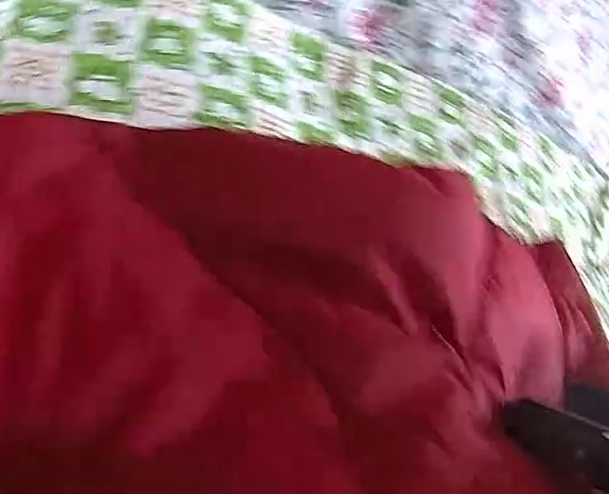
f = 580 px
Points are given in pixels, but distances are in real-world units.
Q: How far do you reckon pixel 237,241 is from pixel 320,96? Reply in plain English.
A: That's roughly 0.310 m.
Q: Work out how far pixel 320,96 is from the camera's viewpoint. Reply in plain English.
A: 0.451 m.
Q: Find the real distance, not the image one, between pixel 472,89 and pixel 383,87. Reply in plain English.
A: ~0.141 m
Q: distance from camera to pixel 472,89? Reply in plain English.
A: Pixel 472,89 sits about 0.584 m away.
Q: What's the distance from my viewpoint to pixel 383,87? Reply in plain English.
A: Its depth is about 0.497 m.
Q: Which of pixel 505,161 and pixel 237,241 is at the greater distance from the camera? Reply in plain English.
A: pixel 505,161
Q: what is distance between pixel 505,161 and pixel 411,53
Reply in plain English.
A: That's roughly 0.137 m.
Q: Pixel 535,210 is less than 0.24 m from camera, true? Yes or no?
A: No
